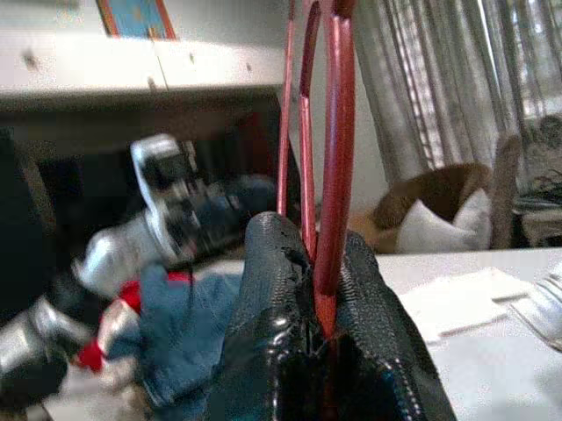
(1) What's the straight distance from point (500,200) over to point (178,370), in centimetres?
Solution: 131.0
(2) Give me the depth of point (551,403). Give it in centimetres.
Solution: 32.7
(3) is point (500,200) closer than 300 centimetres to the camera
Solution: yes
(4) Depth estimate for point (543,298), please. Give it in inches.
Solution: 10.6
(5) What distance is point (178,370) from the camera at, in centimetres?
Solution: 44.5
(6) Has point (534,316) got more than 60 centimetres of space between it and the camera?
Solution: no
